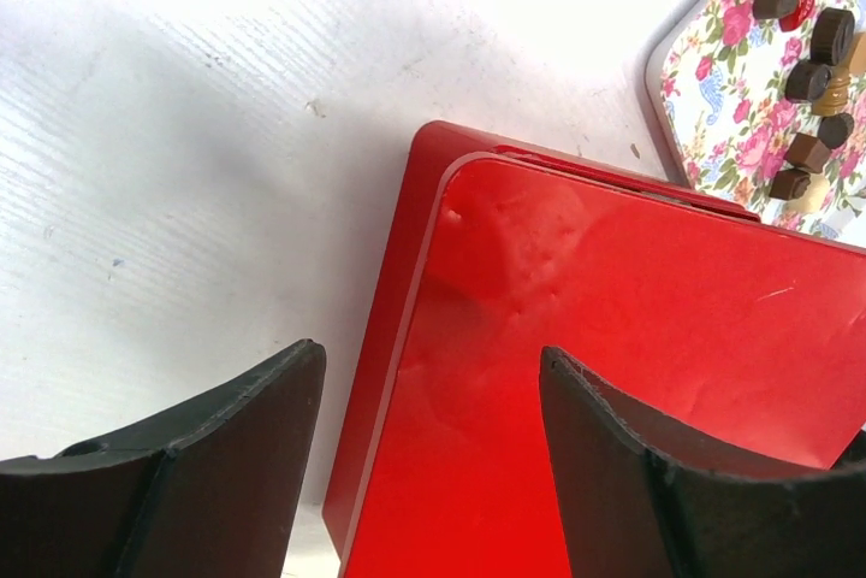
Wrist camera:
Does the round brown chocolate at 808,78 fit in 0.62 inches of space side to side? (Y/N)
N
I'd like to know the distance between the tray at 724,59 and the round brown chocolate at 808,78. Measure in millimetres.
roughly 75 millimetres
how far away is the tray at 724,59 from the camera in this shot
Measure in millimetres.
That's 307 millimetres.
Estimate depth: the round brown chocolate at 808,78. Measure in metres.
Somewhere near 0.335 metres.
